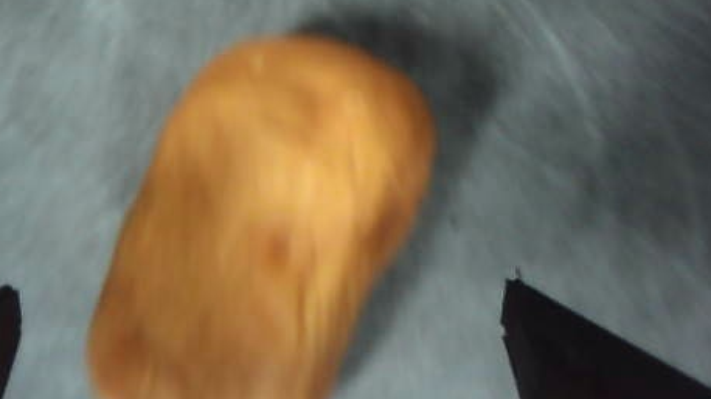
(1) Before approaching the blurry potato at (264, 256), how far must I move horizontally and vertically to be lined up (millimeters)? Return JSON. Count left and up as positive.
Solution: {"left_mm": 0, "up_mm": 14}
